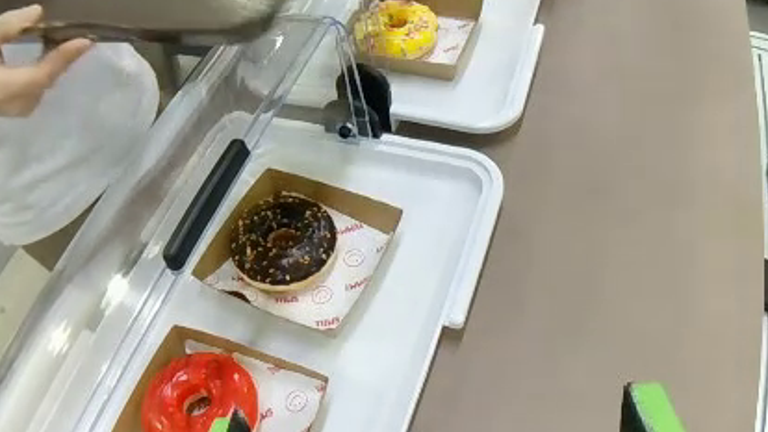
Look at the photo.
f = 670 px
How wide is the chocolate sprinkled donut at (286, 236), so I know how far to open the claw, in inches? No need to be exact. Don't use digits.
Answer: four inches
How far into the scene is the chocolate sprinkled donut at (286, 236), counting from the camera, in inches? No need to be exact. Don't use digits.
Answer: twenty-three inches
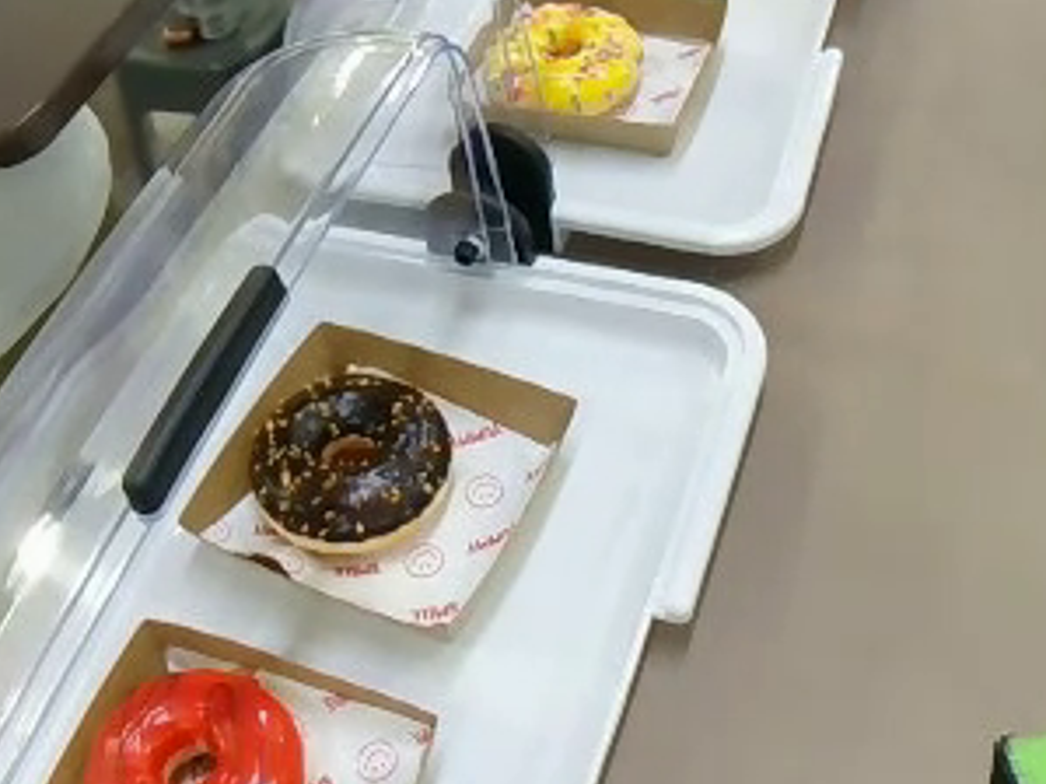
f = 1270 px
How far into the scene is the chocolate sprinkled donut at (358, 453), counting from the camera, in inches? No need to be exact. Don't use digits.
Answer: twenty-two inches
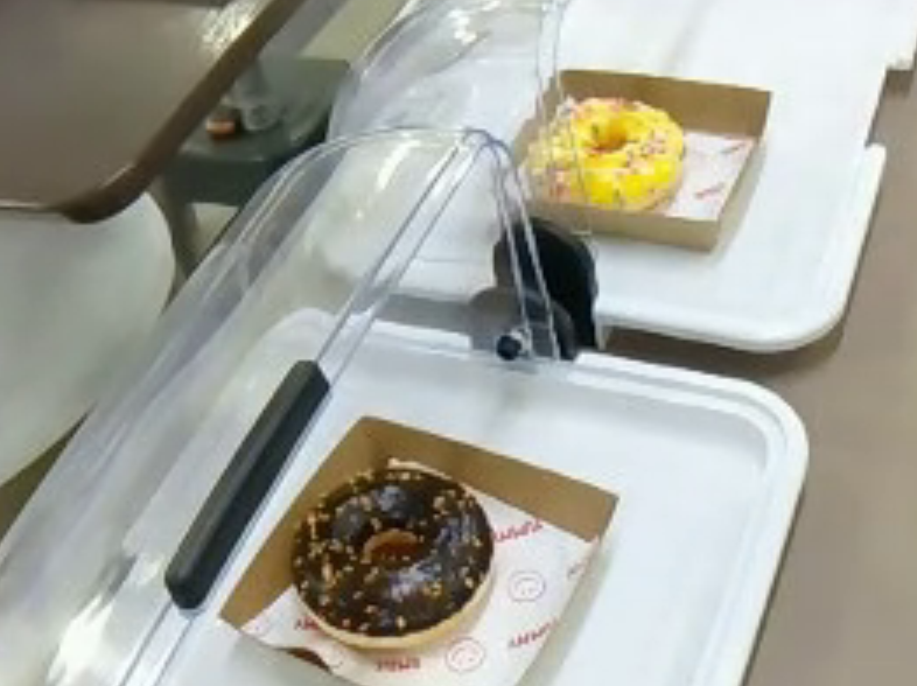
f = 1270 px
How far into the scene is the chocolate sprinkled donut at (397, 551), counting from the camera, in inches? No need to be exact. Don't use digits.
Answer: twenty-two inches
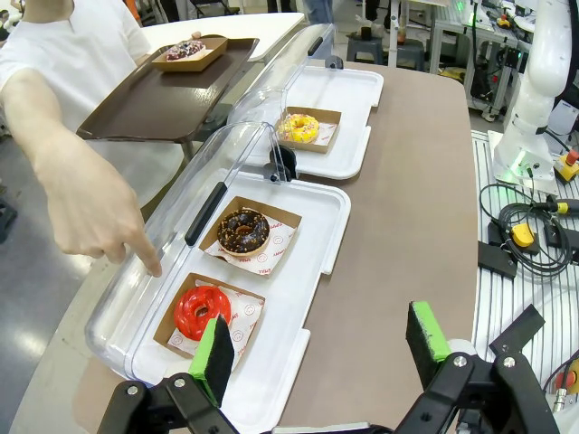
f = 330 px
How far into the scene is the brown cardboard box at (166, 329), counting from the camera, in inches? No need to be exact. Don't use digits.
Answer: nineteen inches
